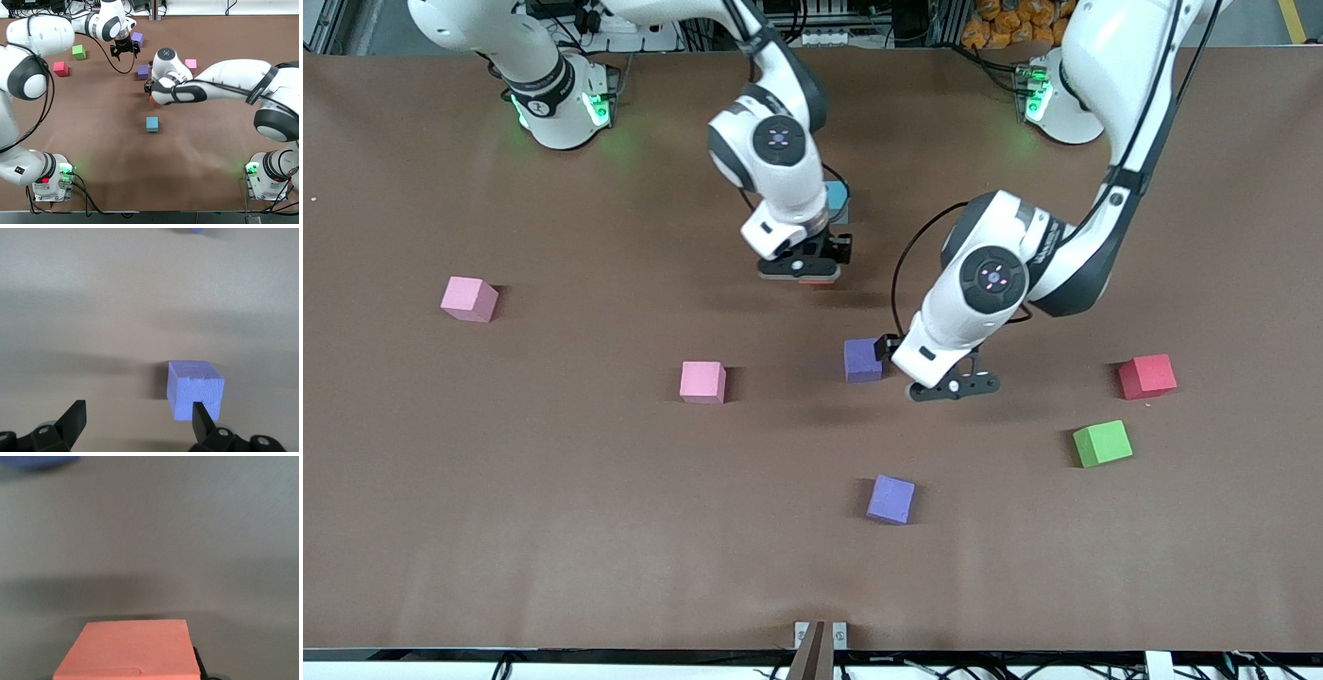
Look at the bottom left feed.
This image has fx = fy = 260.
Input: what is distance of the orange block at (128, 666) to the camera
[A] 0.039 metres [B] 0.111 metres [C] 0.055 metres [D] 0.078 metres
Output: B
Input: what is distance of point (194, 456) to the camera
[A] 0.400 metres [B] 0.187 metres
Output: B
Input: what is distance of point (204, 581) to the camera
[A] 0.066 metres [B] 0.115 metres [C] 0.199 metres [D] 0.345 metres
Output: C
